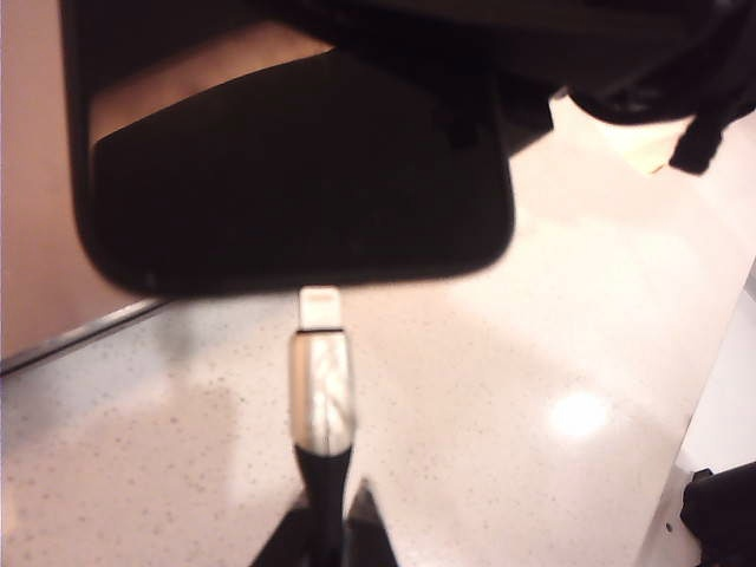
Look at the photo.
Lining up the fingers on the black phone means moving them 0.3 cm to the left and 5.2 cm up.
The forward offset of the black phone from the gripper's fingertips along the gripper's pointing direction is 2.6 cm.
